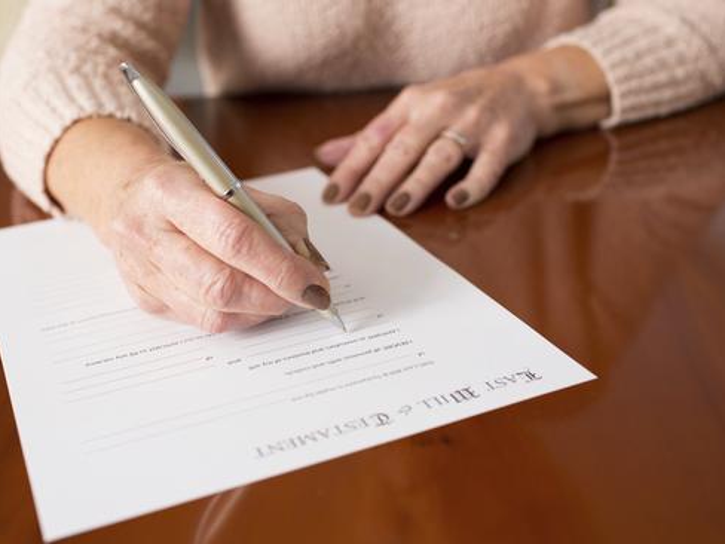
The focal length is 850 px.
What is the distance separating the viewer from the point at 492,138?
708 millimetres

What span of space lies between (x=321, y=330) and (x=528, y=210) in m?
0.23

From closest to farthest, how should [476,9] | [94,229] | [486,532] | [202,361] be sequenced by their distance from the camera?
[486,532], [202,361], [94,229], [476,9]

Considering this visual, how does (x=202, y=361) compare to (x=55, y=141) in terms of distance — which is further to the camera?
(x=55, y=141)

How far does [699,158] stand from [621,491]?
17.5 inches

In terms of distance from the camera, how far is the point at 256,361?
1.48 ft

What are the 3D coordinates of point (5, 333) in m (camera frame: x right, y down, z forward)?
(-0.21, 0.04, 0.49)

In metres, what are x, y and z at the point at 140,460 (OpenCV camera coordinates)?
(-0.10, 0.08, 0.38)

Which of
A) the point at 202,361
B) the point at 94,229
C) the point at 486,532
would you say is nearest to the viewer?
the point at 486,532

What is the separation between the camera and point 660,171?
2.28 ft

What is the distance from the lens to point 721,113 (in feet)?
2.71

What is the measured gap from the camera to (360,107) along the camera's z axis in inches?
35.2

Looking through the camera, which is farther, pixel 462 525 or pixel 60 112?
pixel 60 112

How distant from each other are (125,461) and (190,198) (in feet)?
0.52

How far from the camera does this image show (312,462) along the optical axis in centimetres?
37

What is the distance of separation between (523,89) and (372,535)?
52 centimetres

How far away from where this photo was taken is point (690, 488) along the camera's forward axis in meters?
0.35

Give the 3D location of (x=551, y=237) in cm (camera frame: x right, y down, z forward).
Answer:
(13, -2, 59)

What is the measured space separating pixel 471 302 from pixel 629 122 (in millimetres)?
389

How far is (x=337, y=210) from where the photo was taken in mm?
655

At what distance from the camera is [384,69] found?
965 mm

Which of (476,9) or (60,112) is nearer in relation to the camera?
(60,112)

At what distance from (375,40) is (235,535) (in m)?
0.70
